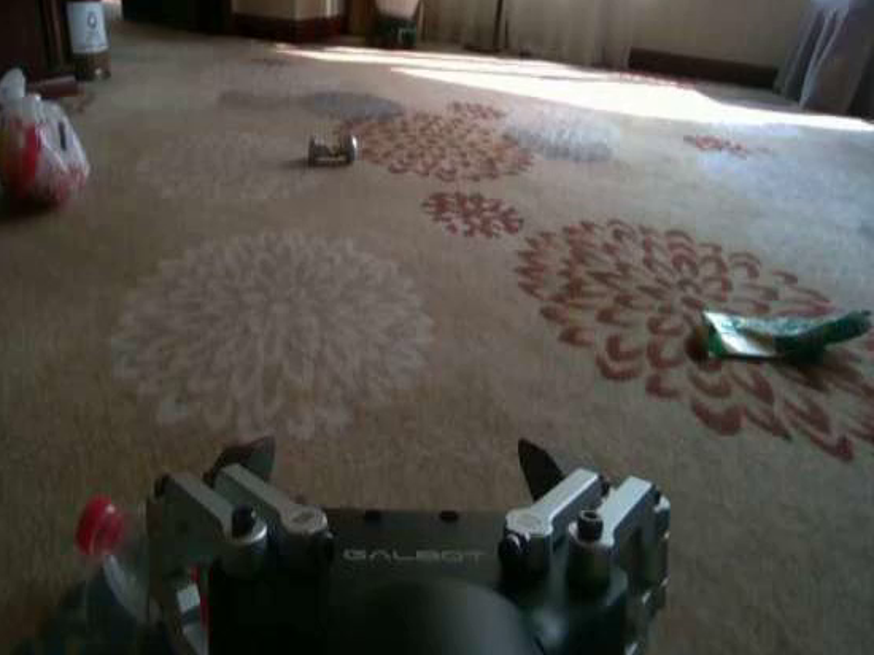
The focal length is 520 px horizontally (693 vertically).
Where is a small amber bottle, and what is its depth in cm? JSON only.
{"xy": [331, 150], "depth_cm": 123.4}
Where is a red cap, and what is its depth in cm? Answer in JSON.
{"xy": [99, 525], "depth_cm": 38.5}
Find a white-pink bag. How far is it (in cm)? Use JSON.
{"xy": [35, 150], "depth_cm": 86.2}
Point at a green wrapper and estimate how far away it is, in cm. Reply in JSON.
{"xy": [788, 336], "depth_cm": 71.1}
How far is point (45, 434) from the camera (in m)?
0.510
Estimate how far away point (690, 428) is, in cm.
58.4
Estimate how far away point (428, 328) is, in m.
0.713
